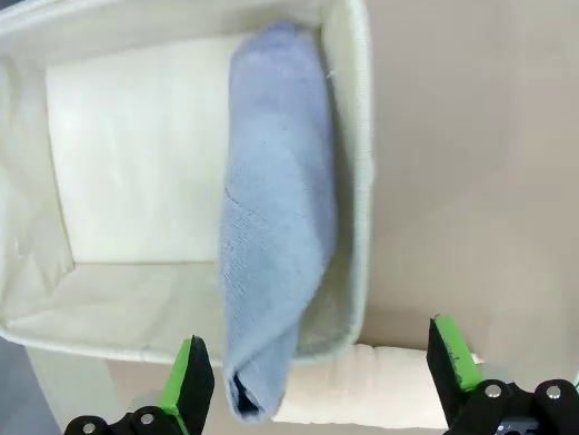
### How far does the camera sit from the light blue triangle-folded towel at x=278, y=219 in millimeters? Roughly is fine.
222 mm

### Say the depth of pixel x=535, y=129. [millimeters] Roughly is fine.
318 mm

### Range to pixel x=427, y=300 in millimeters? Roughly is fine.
376 mm

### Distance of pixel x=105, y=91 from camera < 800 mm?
Yes

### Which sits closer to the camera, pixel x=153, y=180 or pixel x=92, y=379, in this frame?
Pixel x=153, y=180

